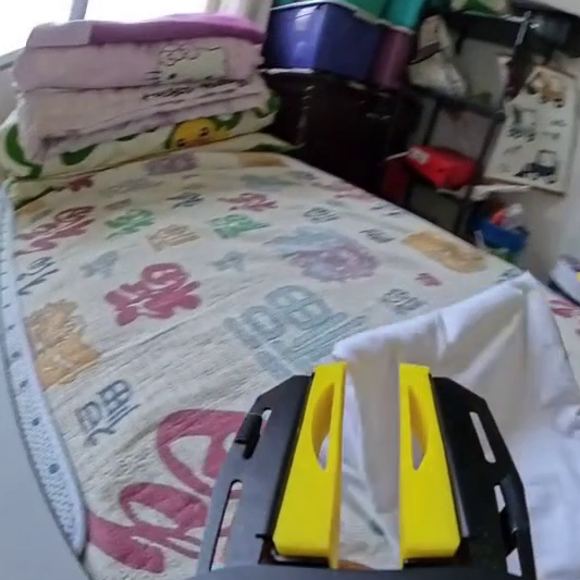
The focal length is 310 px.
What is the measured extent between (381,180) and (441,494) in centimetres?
164.8

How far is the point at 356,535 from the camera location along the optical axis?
0.191 m

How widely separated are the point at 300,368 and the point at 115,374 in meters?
0.214

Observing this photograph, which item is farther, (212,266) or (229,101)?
(229,101)

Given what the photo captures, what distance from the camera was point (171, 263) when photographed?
0.489 metres

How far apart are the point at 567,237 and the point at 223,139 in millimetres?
1641

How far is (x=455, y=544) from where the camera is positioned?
0.043 m

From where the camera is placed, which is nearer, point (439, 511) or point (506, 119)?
point (439, 511)

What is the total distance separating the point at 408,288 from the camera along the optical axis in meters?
0.495

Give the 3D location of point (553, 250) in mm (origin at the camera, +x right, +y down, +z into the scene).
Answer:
(1339, -289, 1216)

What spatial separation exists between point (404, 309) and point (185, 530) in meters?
0.401

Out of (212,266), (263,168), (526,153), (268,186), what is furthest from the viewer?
(526,153)

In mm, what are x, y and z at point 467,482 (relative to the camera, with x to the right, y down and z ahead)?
(43, 47, 56)

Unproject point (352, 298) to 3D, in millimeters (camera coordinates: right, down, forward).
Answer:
(92, 12, 453)

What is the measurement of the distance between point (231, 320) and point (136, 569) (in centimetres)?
29.3

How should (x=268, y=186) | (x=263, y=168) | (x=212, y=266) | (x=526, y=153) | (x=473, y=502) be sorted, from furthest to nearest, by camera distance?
(x=526, y=153) > (x=263, y=168) > (x=268, y=186) > (x=212, y=266) > (x=473, y=502)

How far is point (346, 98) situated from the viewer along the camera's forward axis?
1.293m

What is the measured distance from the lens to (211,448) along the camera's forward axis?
0.255m

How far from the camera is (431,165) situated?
51.28 inches

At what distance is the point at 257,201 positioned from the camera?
2.378 feet

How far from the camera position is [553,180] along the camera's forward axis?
1126mm

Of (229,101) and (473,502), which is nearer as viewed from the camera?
(473,502)

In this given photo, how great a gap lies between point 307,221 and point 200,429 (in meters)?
0.494
